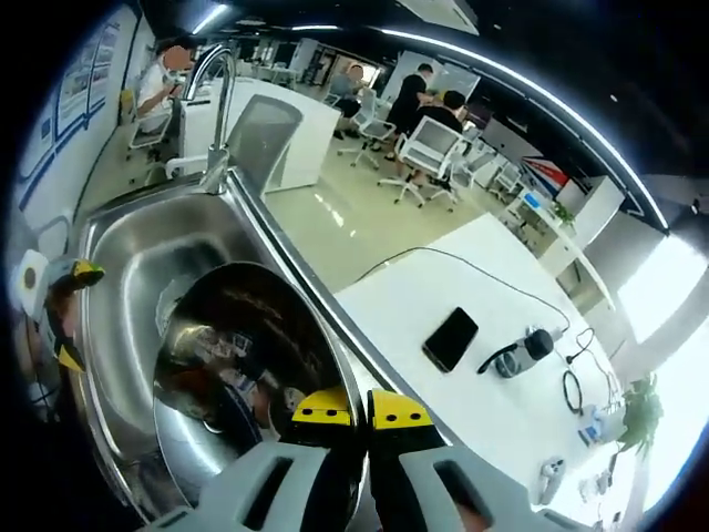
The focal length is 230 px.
camera to pixel (253,298) distance pls
A: 0.15 meters
B: 0.31 meters
C: 0.64 meters
A
i need the depth for pixel (397,137)
A: 3.91 meters
B: 2.60 meters
B
Is the distance from the camera to pixel (287,143) smaller than the distance from the camera to pixel (430,202)?
A: Yes
B: No
A
Determine whether pixel (411,203) is positioned at a distance of less than 1 meter from the camera.
A: Yes
B: No
B
Please report the distance between the lens and pixel (351,183).
A: 2.37 meters
B: 3.68 meters
A
Estimate how far from the lens pixel (372,160) is.
A: 3.02 meters
B: 11.57 meters
C: 22.66 meters
D: 5.91 meters
A
